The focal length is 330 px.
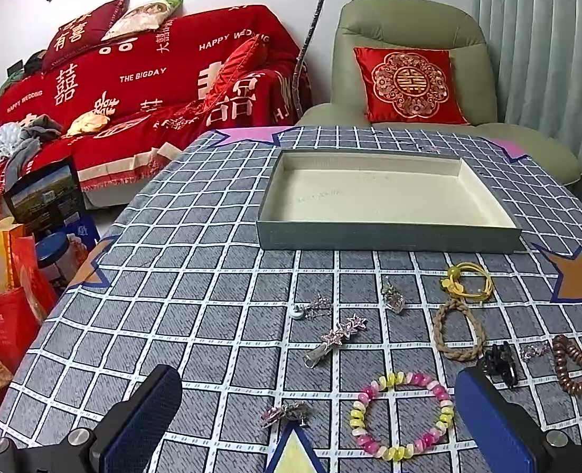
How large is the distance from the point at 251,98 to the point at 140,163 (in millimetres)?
518

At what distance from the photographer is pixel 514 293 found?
0.265m

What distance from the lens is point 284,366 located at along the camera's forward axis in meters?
0.227

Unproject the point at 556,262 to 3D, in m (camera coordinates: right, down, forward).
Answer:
(0.317, 0.021, 0.296)

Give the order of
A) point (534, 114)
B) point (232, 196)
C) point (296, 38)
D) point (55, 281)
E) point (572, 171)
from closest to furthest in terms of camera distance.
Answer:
point (232, 196), point (55, 281), point (572, 171), point (534, 114), point (296, 38)

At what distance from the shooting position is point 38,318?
407 millimetres

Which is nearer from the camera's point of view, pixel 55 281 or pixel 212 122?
pixel 55 281

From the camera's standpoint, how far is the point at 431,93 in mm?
1114

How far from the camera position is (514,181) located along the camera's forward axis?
48.2cm

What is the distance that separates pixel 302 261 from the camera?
1.064 feet

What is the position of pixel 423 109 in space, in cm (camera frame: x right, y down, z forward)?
(49.6, -50.2, 111.6)

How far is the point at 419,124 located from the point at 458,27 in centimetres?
68.0

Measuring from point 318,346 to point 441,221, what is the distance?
236 mm

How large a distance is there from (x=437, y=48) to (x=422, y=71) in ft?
0.834

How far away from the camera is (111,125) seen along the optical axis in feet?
5.067

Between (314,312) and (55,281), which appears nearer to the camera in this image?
(314,312)

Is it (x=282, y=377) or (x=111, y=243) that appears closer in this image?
(x=282, y=377)

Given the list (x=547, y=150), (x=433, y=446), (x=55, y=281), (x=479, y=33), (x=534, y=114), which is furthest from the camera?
(x=479, y=33)

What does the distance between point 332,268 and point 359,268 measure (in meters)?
0.026

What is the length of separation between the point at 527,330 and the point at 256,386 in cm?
23.9

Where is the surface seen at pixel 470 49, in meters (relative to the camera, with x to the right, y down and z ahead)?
(0.814, -0.918, 1.190)

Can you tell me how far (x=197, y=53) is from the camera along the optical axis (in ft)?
5.010

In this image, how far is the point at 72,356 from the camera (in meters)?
0.237
